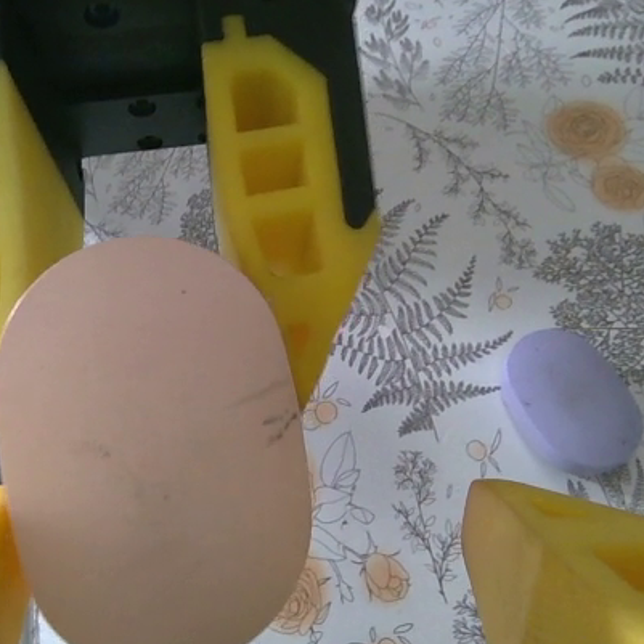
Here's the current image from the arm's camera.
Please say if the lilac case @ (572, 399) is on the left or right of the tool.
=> Should be right.
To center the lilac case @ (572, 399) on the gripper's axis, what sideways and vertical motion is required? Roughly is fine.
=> It's 13 cm right and 8 cm down in the gripper's frame.
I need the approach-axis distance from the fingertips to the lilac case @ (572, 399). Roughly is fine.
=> About 13 cm along the axis.
